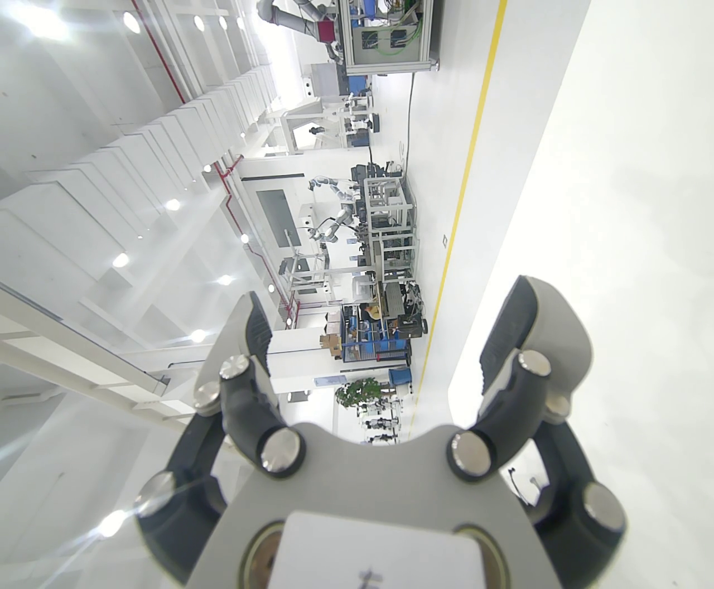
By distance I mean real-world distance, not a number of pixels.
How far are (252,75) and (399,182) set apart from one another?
403.0cm

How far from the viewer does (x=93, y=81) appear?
2.958 meters

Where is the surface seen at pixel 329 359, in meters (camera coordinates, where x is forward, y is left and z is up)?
(5.943, 1.165, -2.016)

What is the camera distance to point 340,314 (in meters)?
6.123

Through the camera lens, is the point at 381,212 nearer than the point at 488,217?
No

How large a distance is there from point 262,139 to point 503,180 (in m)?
6.423

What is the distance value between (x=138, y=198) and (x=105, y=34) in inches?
85.04

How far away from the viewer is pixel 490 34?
64.75 inches

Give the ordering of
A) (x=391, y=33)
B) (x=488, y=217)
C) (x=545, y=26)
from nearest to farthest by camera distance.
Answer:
(x=545, y=26)
(x=488, y=217)
(x=391, y=33)

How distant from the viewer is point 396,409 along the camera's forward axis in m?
6.648

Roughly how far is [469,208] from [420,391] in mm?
3940

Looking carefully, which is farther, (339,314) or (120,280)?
(339,314)

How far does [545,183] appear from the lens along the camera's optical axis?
0.299 m

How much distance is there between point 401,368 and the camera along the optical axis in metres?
5.991

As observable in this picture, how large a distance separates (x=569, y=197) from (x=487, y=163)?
6.027ft

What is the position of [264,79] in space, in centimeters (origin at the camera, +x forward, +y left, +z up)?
(551.7, 254.3, 435.0)

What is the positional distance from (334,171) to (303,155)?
2.672 feet

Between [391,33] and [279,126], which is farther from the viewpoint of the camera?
[279,126]

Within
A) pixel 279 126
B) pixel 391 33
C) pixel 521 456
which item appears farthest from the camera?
pixel 279 126

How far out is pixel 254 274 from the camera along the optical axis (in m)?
6.112

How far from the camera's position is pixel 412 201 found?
4.317m

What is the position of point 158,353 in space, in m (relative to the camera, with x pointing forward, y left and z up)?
(3.370, 2.990, -1.058)

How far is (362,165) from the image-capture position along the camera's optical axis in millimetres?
5787
